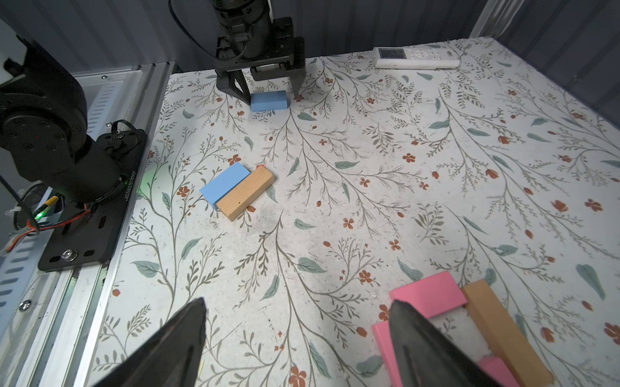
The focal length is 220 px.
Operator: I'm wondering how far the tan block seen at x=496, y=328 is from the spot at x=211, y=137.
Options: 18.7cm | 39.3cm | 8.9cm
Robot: 39.3cm
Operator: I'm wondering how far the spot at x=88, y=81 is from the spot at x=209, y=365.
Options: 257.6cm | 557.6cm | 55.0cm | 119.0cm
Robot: 55.0cm
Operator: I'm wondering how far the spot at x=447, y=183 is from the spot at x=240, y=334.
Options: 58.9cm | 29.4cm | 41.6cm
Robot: 29.4cm
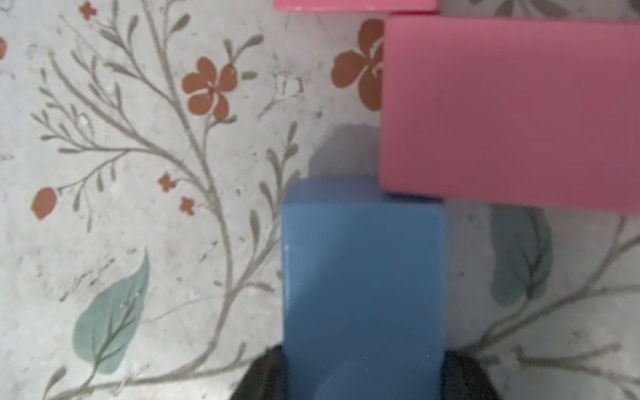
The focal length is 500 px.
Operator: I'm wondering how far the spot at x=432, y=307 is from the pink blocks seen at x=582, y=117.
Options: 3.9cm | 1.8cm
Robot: 3.9cm
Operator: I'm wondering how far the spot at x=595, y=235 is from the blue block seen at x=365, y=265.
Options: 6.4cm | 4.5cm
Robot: 4.5cm
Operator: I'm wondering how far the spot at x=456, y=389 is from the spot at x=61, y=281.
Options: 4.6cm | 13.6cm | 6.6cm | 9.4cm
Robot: 9.4cm
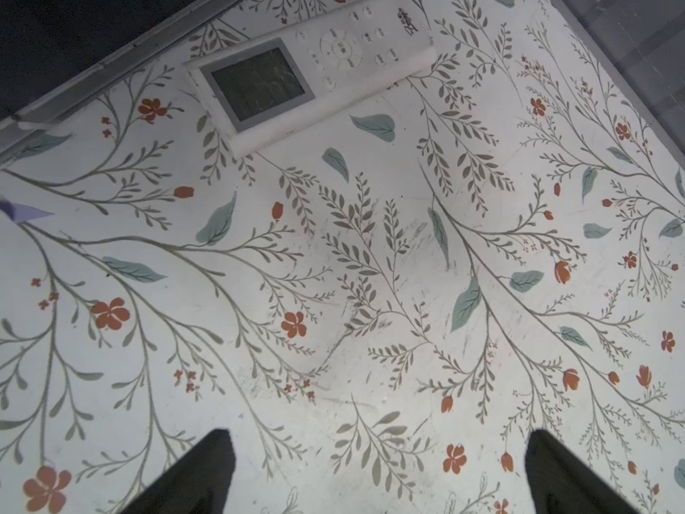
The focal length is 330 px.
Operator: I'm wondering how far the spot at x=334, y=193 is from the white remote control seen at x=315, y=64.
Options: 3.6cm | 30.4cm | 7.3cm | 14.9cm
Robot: 7.3cm
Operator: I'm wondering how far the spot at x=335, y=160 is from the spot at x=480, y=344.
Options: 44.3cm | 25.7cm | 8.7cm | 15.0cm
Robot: 15.0cm
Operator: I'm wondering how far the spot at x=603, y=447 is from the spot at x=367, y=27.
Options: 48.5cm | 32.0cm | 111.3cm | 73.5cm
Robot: 32.0cm
